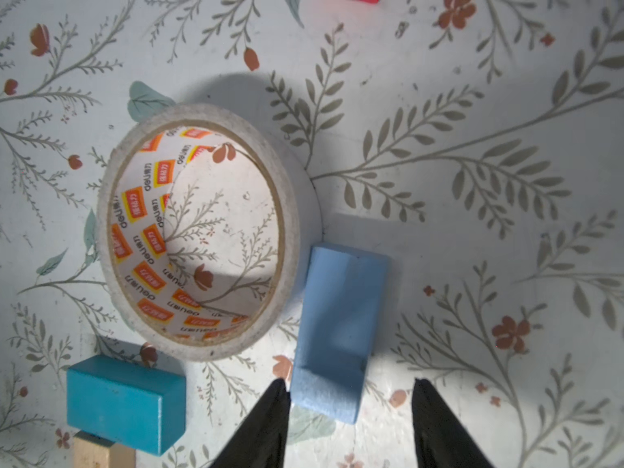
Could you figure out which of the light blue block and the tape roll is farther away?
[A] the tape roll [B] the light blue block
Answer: A
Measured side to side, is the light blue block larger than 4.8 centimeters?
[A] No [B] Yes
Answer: A
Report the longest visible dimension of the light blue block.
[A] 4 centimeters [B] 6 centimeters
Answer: B
